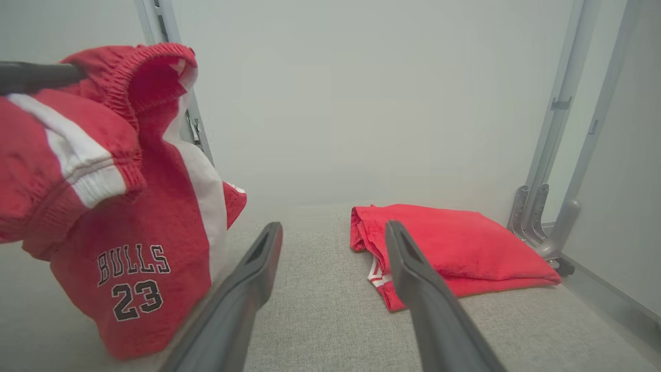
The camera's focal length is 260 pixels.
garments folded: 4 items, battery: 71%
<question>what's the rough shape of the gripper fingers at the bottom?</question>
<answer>long and tapered</answer>
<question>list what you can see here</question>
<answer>Two pieces of red fabric, one with lettering and a number, plus gripper fingers, a dark rod-like part, metal rails and a pale wall and work surface.</answer>
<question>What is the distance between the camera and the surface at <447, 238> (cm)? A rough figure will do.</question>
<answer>29</answer>
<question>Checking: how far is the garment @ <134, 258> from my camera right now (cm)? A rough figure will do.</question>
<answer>19</answer>
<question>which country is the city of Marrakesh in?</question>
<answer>Morocco</answer>
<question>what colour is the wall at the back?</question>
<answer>off-white</answer>
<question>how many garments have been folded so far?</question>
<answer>4 items have been folded so far.</answer>
